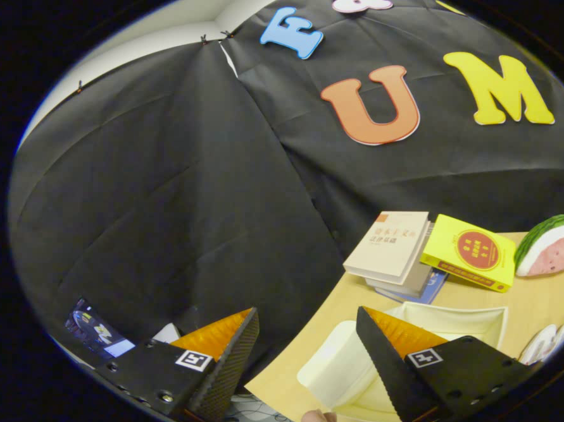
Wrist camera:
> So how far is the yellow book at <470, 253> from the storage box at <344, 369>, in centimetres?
42.0 centimetres.
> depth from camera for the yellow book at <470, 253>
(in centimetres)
31.2 centimetres.
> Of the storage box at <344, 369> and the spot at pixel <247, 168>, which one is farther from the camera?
The spot at pixel <247, 168>.
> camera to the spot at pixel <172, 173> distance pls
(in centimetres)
69.4 centimetres.
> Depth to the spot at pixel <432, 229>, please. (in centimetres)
45.0 centimetres.
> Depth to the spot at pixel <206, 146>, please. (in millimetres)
745 millimetres.
